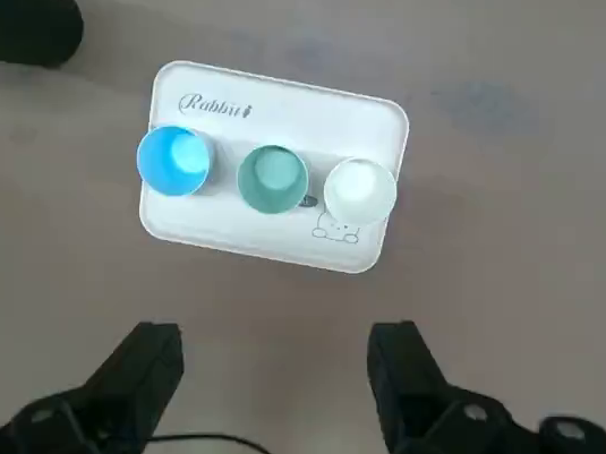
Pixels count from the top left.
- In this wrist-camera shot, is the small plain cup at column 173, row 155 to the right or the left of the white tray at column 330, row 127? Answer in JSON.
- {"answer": "left"}
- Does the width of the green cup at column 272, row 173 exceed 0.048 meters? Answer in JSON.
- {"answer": true}
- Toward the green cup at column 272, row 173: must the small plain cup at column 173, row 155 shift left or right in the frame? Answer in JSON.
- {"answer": "right"}
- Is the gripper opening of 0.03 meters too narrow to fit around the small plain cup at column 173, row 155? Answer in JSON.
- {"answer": true}
